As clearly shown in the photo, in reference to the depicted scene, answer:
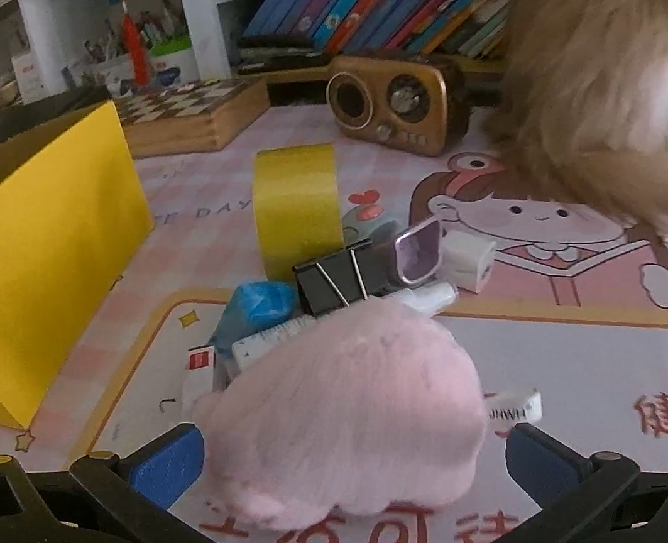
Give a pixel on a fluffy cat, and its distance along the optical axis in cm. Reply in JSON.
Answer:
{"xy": [647, 61], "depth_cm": 28.0}

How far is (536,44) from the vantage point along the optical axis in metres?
0.342

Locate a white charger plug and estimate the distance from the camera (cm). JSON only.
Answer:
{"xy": [467, 263], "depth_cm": 25.8}

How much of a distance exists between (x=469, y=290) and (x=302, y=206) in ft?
0.364

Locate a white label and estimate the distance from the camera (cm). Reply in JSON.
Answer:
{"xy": [514, 411], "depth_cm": 14.9}

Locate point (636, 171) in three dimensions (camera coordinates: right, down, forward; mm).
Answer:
(242, -87, 317)

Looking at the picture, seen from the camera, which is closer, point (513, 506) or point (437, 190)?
point (513, 506)

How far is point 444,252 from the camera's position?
0.262 m

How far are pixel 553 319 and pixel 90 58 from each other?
3.083ft

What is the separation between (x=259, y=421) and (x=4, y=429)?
0.666 feet

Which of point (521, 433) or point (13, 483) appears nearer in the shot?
point (13, 483)

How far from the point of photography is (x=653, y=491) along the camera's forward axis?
6.7 cm

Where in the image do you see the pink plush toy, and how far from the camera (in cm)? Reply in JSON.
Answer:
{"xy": [351, 413], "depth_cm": 13.7}

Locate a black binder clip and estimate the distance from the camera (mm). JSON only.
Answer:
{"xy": [336, 280], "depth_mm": 222}

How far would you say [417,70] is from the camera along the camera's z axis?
0.370 m

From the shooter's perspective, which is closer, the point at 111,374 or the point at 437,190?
the point at 111,374

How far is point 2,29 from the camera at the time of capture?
888mm

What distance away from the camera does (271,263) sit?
234mm

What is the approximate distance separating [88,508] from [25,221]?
22.3 cm

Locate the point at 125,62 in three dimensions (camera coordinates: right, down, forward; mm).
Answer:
(-386, -394, 750)

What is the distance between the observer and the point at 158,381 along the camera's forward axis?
24.2 centimetres

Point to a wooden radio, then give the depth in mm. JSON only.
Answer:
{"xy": [399, 102], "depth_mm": 389}

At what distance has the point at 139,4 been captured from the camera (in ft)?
2.652
